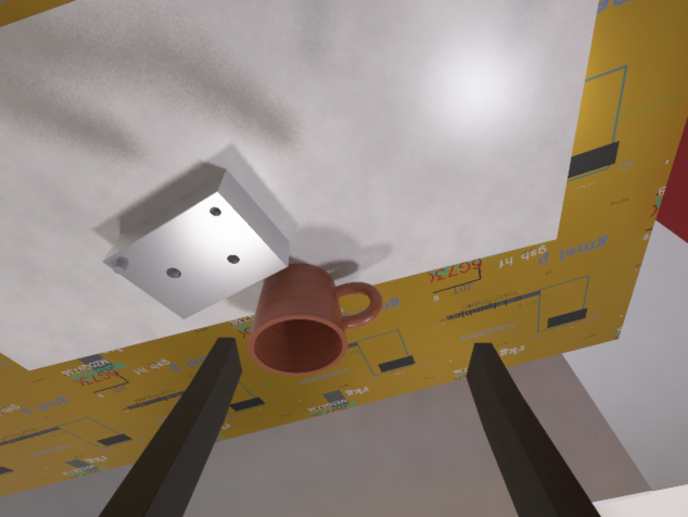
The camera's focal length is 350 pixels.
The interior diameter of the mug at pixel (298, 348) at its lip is 65mm.
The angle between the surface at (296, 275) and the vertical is 6 deg.
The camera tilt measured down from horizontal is 50 deg.
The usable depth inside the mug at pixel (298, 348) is 57mm.
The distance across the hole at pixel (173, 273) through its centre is 10mm.
